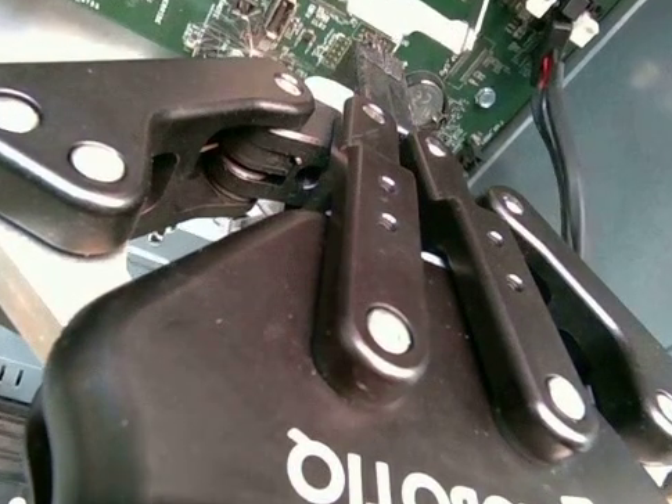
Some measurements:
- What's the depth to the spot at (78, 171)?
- About 78mm
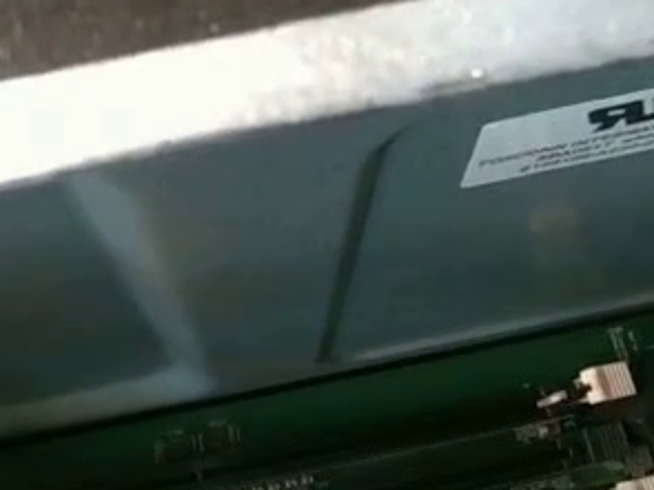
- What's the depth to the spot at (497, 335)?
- About 180mm
